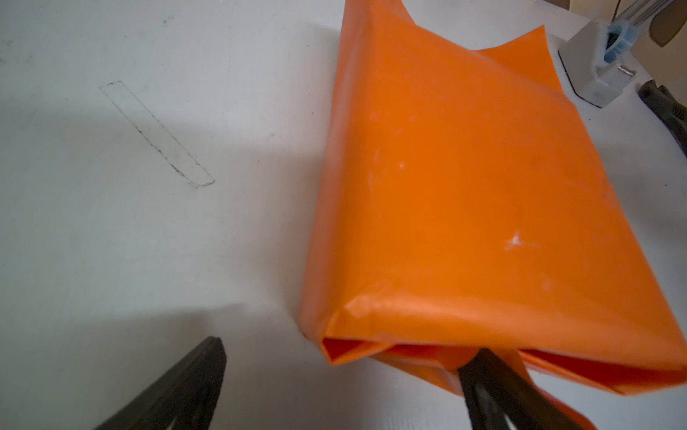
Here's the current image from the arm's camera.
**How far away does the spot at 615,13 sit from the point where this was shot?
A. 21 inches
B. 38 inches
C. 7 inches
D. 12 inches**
A.

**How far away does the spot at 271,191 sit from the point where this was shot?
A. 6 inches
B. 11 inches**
A.

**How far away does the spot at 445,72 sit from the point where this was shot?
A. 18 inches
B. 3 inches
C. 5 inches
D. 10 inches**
C.

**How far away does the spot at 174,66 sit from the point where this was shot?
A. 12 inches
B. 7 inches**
B.

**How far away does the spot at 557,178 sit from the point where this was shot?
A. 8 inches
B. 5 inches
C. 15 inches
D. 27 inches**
B.

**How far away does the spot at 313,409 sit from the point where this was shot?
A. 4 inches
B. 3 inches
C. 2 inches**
A.

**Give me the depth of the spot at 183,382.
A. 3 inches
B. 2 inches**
A.

